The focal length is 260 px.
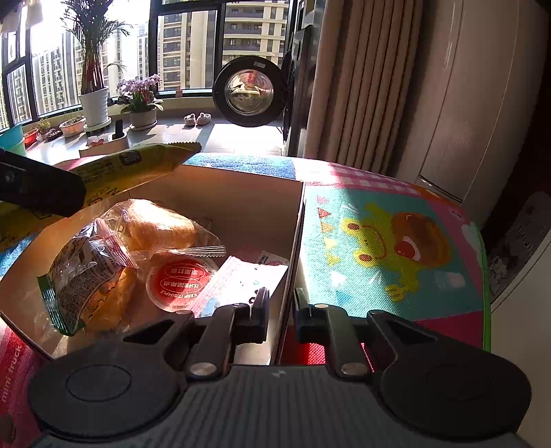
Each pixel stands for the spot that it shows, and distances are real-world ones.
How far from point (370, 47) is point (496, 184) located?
0.515 metres

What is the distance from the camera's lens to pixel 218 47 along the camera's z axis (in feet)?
6.347

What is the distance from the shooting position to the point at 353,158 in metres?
0.786

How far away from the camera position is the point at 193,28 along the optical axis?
1.832 m

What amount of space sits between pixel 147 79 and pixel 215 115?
76.1 cm

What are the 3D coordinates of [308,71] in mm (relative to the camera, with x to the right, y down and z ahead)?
(121, -698, 954)

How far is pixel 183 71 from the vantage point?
7.008 feet

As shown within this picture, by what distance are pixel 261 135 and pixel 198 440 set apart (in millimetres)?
2075

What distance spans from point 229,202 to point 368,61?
64.8cm

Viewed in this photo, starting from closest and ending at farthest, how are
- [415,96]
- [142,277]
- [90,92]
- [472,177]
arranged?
1. [142,277]
2. [472,177]
3. [415,96]
4. [90,92]

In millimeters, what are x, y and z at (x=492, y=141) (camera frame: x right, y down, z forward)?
(506, -218, 430)

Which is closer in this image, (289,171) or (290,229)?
(290,229)

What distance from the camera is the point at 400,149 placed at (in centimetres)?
72.6

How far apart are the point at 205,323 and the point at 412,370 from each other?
0.215 ft

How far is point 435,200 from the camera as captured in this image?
14.22 inches

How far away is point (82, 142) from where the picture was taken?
5.872 ft

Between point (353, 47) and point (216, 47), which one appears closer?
point (353, 47)

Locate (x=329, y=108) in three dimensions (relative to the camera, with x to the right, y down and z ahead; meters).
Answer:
(0.144, -0.369, 0.693)

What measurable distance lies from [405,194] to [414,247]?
0.379ft

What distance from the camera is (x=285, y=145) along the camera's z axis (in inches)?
56.97

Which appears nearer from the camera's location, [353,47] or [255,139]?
[353,47]

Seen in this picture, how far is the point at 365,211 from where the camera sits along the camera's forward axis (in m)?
0.318

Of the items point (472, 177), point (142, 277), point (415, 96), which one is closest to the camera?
point (142, 277)
